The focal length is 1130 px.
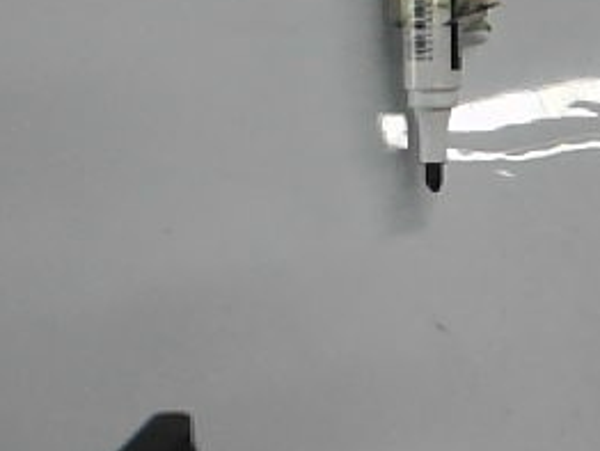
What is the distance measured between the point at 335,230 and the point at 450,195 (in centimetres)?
3.2

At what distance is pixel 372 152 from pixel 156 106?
58 mm

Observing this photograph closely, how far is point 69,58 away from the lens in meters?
0.301

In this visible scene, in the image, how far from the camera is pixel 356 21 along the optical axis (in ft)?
0.984

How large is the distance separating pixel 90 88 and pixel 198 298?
2.43 inches

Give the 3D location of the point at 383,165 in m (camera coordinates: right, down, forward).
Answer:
(0.022, -0.016, 0.303)

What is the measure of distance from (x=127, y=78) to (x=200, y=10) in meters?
0.026

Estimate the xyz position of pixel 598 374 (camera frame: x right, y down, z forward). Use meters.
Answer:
(0.082, 0.041, 0.307)

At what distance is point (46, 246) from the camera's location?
305 millimetres

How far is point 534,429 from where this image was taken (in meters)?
0.308

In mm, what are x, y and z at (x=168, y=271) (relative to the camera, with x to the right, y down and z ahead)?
(-34, 12, 305)

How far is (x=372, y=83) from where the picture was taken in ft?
0.988

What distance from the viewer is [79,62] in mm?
301

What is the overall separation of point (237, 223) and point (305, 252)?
0.020 m

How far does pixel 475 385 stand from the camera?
0.307 metres

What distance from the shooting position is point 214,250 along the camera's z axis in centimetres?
30.5

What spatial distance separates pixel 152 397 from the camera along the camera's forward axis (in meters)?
0.308

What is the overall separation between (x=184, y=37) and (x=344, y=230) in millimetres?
66
